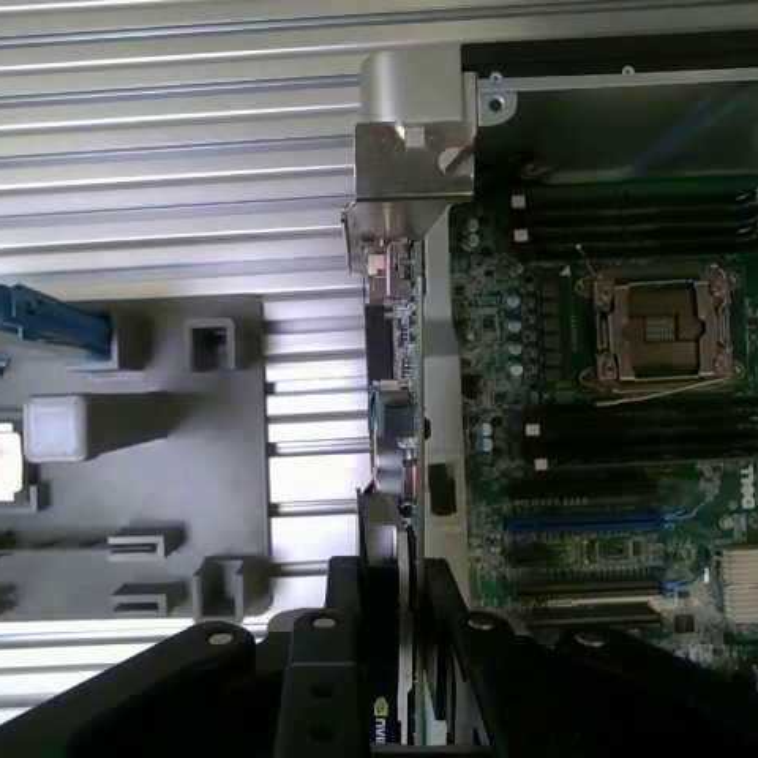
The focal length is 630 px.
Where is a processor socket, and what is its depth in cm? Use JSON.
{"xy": [665, 324], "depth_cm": 37.7}
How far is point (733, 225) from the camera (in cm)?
37.5
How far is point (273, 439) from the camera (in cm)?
40.5
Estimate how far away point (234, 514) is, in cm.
40.2
